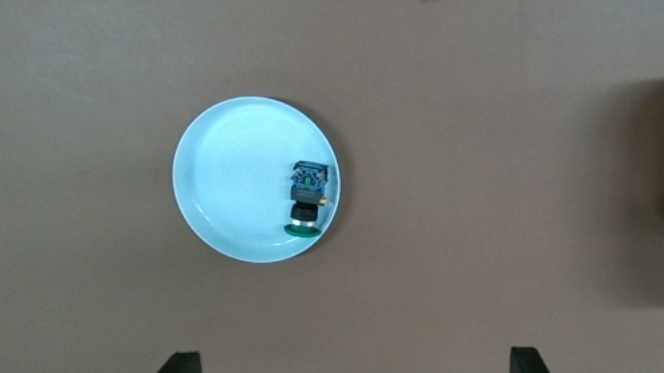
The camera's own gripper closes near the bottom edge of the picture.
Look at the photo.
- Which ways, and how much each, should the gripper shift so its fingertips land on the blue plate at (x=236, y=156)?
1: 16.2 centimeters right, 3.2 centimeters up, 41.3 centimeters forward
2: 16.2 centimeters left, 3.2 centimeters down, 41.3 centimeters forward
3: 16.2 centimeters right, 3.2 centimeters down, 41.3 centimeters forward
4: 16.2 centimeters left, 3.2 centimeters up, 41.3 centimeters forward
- 4
